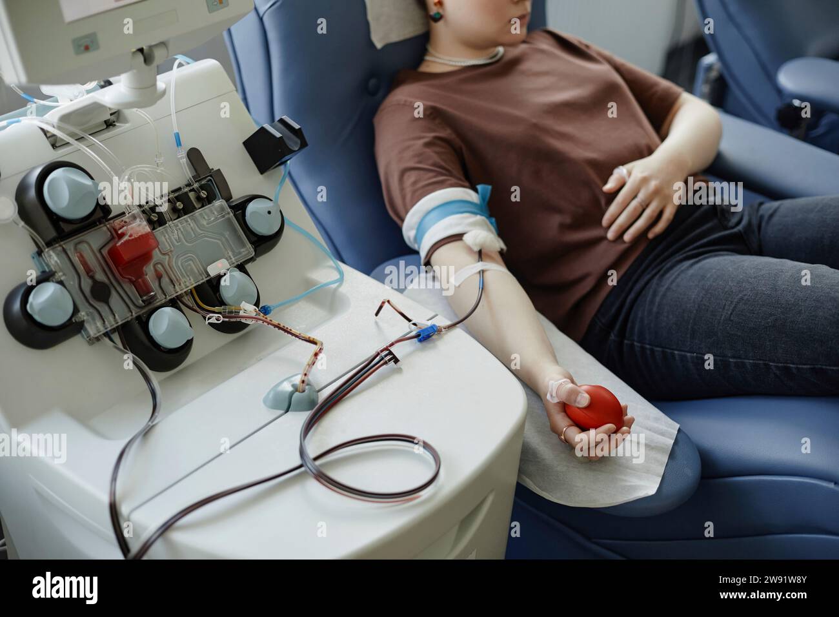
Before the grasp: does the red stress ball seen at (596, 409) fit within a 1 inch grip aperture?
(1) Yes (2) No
(2) No
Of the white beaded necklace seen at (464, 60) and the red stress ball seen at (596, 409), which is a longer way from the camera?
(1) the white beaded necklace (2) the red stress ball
(1) the white beaded necklace
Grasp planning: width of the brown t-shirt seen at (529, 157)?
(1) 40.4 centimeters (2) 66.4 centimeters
(1) 40.4 centimeters
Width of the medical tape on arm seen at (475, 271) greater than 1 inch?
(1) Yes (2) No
(2) No
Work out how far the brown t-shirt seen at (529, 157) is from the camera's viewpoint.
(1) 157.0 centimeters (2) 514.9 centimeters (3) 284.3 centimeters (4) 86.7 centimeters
(1) 157.0 centimeters
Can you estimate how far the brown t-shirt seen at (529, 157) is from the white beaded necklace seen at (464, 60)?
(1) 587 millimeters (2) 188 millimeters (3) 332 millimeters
(2) 188 millimeters
